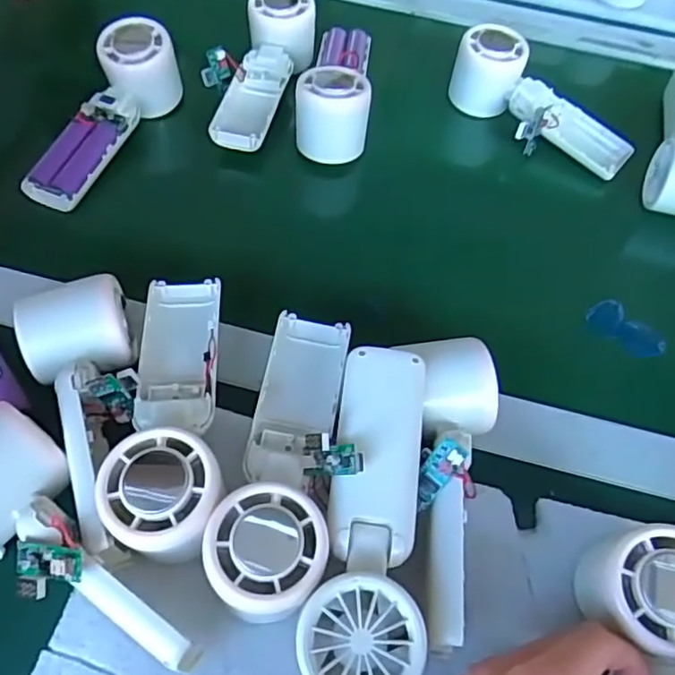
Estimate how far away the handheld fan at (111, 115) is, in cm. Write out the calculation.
Edge pixels: (162, 25), (63, 212)
Physical span ≈ 16.0 cm
Apparent span = √((162 − 63)² + (212 − 25)²) = 212 px
Focal length ≈ 620 px
Depth = focal length × physical span / apparent span = 620 × 16.0 / 212 = 46.8 cm
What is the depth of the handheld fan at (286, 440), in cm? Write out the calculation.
Edge pixels: (313, 322), (251, 622)
Physical span ≈ 15.8 cm
Apparent span = √((313 − 251)² + (622 − 322)²) = 306 px
Depth = focal length × physical span / apparent span = 620 × 15.8 / 306 = 32.0 cm
